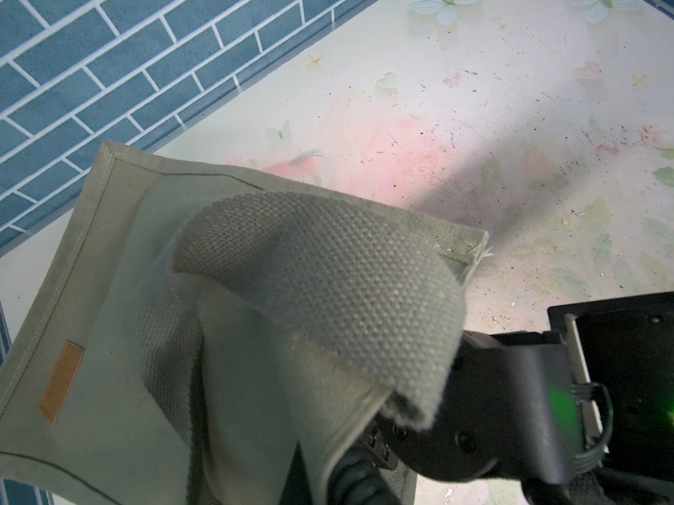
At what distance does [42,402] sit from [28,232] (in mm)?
483

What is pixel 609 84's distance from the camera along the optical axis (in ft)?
1.535

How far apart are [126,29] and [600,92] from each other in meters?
0.678

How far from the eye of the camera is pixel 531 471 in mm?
93

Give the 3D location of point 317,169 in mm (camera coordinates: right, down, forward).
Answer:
(-32, -120, 452)

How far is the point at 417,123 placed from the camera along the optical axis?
46.5cm

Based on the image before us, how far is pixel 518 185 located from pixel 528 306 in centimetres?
16.1

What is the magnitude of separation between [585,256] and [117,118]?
27.57 inches

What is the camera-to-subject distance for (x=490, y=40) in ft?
1.659

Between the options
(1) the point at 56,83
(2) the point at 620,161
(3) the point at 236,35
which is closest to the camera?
(1) the point at 56,83

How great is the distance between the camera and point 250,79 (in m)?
0.524

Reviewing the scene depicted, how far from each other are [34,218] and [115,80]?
266mm

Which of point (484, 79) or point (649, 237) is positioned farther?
point (484, 79)

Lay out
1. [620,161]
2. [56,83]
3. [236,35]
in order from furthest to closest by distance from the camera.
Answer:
[236,35] > [620,161] > [56,83]

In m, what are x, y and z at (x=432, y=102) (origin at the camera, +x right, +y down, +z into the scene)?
(0.149, -0.221, 0.476)

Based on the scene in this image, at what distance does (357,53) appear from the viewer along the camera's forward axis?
51.6 centimetres

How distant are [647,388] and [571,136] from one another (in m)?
0.432

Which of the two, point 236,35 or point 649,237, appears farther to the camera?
point 236,35

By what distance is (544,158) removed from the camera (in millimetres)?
435

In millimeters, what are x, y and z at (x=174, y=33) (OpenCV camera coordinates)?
(-236, -296, 414)

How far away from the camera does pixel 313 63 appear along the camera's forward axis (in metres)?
0.512

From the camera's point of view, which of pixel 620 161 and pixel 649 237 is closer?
pixel 649 237

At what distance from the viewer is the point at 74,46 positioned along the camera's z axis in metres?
0.357
